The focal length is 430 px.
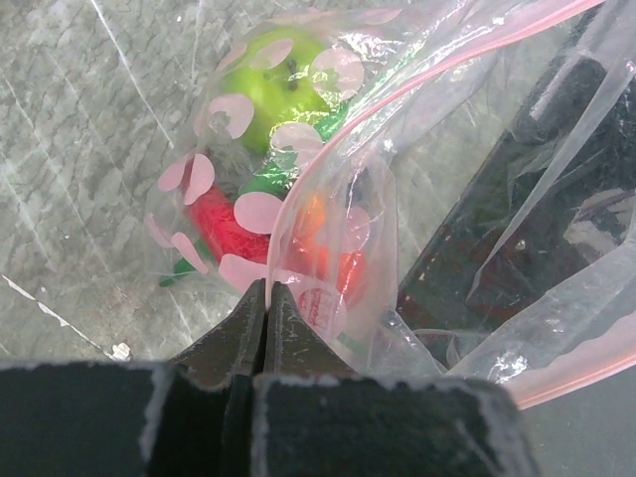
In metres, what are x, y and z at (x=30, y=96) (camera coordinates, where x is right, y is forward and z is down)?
(-0.191, 0.271, -0.094)

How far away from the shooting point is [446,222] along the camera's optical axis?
0.346 meters

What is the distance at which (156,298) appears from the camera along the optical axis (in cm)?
28.1

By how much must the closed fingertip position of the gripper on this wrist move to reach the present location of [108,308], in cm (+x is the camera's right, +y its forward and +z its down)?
(-12.2, 12.4, 2.8)

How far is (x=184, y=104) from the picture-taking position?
299 mm

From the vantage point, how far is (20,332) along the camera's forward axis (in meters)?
0.256

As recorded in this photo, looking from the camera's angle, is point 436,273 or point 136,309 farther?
point 436,273

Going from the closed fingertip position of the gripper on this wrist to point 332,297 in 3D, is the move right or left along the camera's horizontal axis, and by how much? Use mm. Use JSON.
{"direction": "right", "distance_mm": 21}

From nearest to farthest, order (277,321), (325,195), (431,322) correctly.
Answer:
(277,321)
(325,195)
(431,322)

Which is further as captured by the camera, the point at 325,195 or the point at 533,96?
the point at 533,96

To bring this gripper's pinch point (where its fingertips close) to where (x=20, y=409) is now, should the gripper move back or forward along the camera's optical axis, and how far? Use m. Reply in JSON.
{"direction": "back", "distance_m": 0.118}

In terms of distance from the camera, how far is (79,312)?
267 millimetres

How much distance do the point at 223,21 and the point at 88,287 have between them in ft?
0.699

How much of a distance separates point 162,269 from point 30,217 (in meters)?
0.090

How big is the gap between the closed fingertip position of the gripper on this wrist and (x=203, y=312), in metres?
0.157

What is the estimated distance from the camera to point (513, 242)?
35.9cm

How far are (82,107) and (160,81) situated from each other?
0.181 ft

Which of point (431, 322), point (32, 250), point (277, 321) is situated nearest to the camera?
point (277, 321)

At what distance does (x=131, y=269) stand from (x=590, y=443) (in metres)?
0.388

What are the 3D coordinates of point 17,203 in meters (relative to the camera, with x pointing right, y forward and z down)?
(-0.194, 0.263, -0.023)

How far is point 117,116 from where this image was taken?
0.937 ft

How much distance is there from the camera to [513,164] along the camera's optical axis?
1.208 ft

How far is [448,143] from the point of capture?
1.166 ft

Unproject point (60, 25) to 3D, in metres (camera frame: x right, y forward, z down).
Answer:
(-0.176, 0.281, -0.146)

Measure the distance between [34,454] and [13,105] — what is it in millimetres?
317

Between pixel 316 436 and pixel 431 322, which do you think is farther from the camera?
pixel 431 322

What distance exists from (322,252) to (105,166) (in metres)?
0.188
